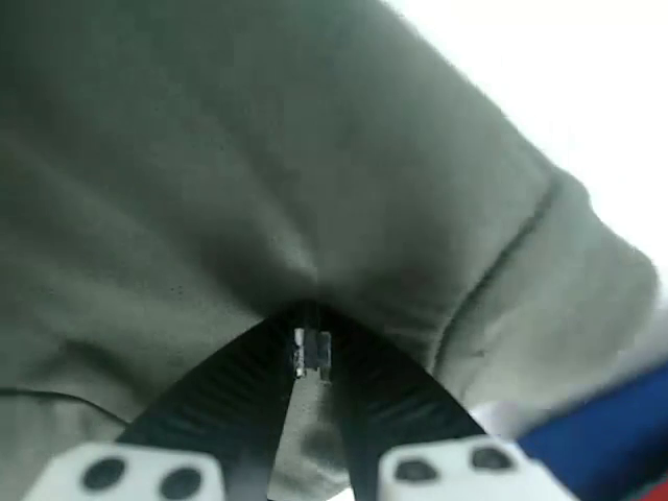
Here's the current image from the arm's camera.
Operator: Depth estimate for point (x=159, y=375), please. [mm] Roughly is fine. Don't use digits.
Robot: one hundred thirty-one millimetres
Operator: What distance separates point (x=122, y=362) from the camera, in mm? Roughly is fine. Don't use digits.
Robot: one hundred twenty-nine millimetres
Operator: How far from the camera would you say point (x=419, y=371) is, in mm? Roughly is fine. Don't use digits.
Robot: one hundred four millimetres
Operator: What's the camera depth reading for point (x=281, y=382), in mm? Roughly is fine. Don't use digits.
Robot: one hundred six millimetres
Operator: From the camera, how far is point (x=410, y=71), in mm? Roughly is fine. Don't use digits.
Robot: ninety-two millimetres
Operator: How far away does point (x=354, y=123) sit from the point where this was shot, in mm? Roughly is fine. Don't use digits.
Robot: ninety-seven millimetres
